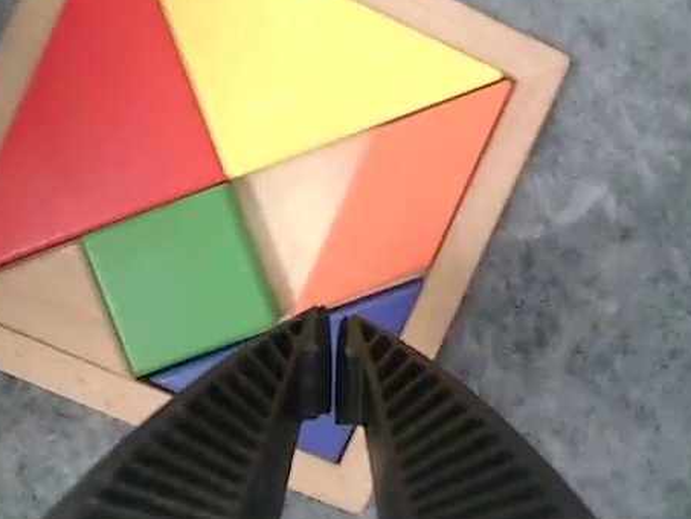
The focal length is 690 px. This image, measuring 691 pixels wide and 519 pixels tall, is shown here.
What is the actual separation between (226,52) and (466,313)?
3.48 inches

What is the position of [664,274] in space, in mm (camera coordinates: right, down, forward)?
(83, 4, 180)

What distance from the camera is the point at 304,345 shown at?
0.12 m

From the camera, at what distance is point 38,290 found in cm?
16.9

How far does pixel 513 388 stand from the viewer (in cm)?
18.1

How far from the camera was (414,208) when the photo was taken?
0.562ft

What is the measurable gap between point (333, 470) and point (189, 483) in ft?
0.30

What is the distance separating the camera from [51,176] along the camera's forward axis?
6.51 inches

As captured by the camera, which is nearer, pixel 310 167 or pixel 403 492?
pixel 403 492

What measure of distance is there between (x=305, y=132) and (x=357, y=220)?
2.5 centimetres

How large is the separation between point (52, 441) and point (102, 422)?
0.01 meters

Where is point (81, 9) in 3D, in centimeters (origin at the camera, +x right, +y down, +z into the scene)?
(-6.2, -5.9, 16.2)

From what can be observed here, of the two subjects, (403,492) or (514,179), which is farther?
(514,179)

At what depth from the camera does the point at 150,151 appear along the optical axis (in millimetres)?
166

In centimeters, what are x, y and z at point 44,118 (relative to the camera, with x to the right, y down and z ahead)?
(-7.1, -3.3, 16.4)

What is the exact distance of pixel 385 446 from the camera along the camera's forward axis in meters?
0.10

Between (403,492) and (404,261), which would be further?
(404,261)

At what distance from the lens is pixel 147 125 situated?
16.6cm

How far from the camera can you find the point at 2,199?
0.17 m

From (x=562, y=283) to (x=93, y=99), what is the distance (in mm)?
125
